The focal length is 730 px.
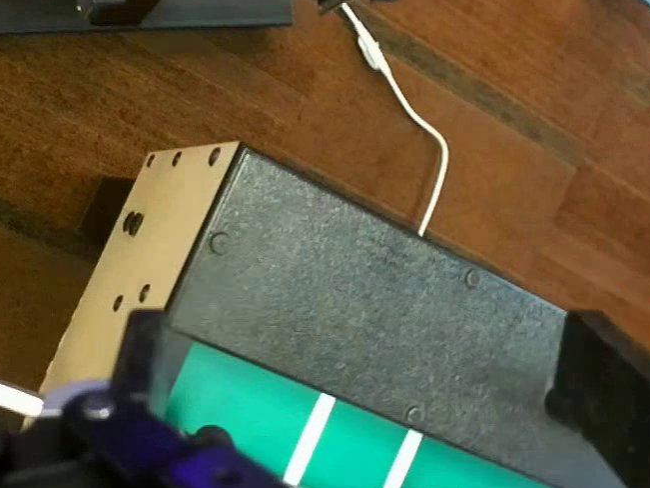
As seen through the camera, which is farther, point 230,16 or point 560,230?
point 560,230

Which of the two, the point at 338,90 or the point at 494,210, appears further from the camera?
the point at 494,210

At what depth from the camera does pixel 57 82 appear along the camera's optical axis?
1.240 metres

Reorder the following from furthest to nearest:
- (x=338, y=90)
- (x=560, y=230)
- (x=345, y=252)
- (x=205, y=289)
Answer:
1. (x=560, y=230)
2. (x=338, y=90)
3. (x=345, y=252)
4. (x=205, y=289)

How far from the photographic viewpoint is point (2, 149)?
1.214 m

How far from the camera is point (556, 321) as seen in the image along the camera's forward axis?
0.549 metres

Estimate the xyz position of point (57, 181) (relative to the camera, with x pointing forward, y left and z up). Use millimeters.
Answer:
(1256, 475, 112)

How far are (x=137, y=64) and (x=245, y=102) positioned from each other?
214 millimetres

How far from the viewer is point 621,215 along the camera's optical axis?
1800 mm

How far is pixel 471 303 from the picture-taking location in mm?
515

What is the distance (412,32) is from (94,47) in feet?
2.103

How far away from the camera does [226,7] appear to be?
1.287 metres

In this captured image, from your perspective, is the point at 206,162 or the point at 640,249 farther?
the point at 640,249

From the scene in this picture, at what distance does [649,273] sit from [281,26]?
1.086 m

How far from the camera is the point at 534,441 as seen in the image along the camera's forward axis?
1.807ft

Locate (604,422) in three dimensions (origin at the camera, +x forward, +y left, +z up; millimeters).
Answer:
(149, -53, -34)

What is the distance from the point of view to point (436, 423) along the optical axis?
0.514 meters

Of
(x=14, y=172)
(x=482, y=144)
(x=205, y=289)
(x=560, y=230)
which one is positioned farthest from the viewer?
(x=560, y=230)

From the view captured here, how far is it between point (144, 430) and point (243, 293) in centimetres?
33.7

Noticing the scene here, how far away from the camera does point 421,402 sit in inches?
19.95

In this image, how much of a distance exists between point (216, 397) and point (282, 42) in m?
1.066

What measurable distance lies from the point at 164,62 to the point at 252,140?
0.219 m

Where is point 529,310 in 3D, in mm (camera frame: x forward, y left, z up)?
(537, -141, -47)
